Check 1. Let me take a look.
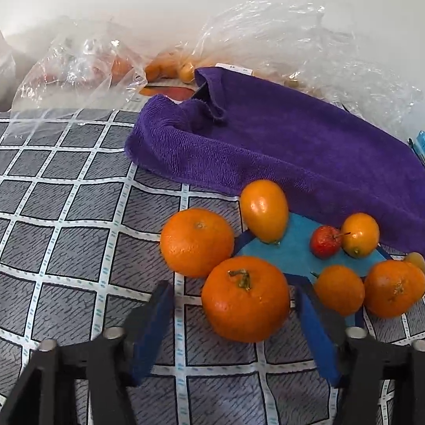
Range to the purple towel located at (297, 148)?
~243 mm.
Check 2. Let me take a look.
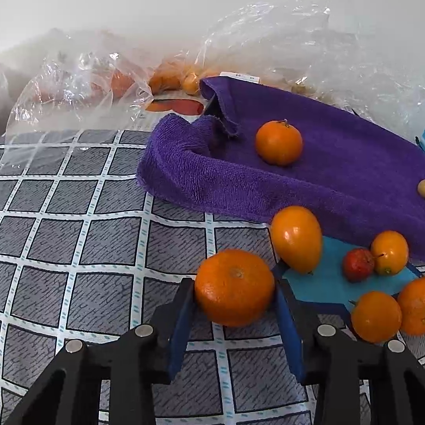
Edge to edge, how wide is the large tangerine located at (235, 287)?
~36 mm.
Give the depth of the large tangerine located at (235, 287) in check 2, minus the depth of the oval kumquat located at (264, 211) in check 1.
-46 mm.
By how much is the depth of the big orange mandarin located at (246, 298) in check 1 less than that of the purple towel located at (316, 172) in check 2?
121 mm.
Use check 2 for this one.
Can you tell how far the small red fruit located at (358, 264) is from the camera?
~142 mm.
